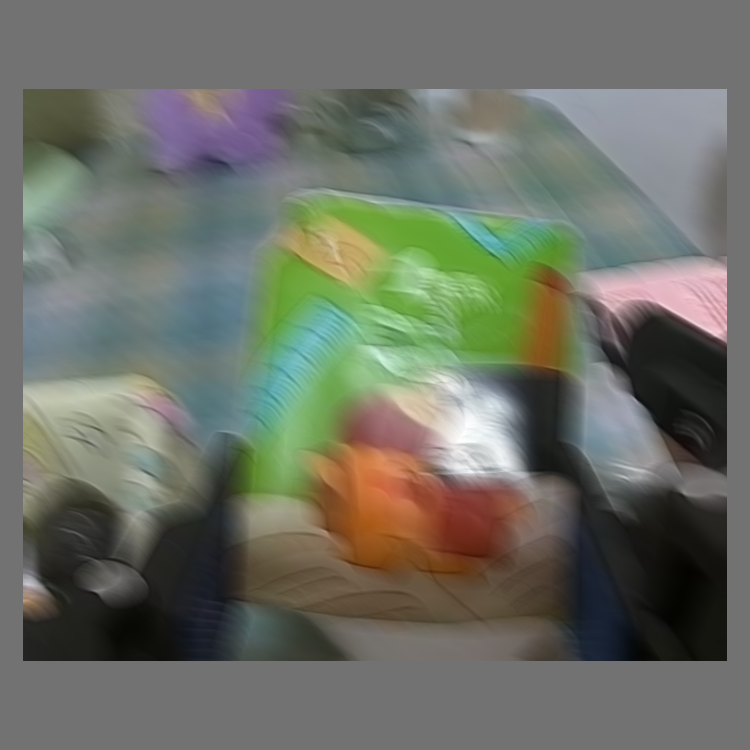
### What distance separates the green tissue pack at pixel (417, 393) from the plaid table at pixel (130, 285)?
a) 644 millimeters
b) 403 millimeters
b)

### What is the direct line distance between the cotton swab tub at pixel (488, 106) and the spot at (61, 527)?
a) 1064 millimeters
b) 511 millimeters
b)

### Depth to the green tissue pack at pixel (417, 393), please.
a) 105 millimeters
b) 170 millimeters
a)

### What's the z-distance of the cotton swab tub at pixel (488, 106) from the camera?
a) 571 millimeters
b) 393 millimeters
a)

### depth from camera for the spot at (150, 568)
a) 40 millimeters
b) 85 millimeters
b)

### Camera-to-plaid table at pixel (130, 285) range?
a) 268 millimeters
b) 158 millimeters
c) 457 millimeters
c)

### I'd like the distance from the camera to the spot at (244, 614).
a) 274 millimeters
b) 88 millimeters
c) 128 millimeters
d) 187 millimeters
a)

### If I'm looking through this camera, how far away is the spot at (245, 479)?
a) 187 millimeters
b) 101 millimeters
b)

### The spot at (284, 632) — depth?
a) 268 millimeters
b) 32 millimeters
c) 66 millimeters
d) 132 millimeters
a)

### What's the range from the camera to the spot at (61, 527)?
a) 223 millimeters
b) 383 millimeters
a)

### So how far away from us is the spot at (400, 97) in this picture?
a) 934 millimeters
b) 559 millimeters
b)

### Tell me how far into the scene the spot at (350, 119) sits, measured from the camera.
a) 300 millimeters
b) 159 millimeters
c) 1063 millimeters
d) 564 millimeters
d)

